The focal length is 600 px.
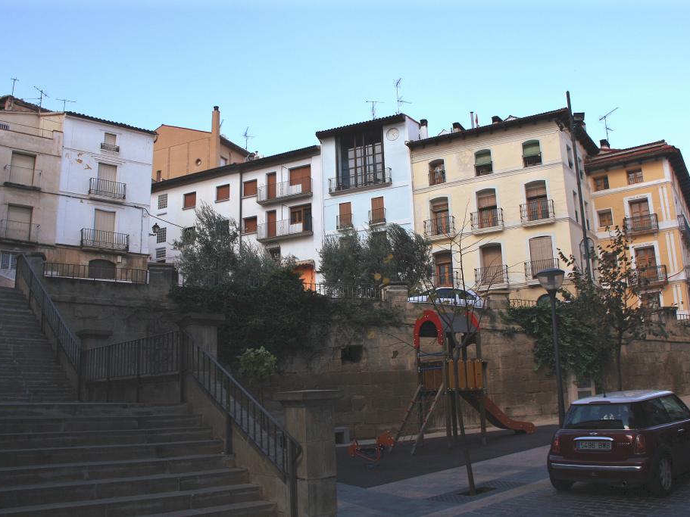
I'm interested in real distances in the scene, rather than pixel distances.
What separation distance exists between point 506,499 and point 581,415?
1.65 meters

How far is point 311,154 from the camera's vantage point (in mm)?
38715

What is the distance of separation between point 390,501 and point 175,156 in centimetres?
4159

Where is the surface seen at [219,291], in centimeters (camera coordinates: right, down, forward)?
(-362, 94, 1731)

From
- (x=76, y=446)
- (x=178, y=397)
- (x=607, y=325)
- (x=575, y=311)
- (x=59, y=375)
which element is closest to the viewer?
(x=76, y=446)

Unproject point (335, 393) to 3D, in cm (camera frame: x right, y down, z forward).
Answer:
(-12, 172, 764)

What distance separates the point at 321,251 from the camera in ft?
103

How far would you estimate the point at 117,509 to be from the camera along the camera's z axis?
6.38 metres

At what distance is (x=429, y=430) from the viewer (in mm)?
18505

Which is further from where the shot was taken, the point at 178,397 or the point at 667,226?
the point at 667,226

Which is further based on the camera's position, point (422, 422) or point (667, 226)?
point (667, 226)

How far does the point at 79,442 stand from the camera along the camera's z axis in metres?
7.67

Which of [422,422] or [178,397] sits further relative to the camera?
[422,422]

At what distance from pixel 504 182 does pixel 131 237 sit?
21921 mm

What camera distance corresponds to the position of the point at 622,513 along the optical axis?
24.1 feet

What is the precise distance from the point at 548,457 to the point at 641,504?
144 centimetres

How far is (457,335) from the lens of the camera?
60.5 feet

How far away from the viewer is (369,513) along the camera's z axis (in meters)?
8.04

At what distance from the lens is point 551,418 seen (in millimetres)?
20999

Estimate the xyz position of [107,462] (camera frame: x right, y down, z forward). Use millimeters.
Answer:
(-2834, 2428, 7159)

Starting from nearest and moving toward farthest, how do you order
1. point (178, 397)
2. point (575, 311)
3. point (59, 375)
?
point (178, 397) < point (59, 375) < point (575, 311)

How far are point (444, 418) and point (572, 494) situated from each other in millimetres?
10710

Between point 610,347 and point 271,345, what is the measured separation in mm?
10347
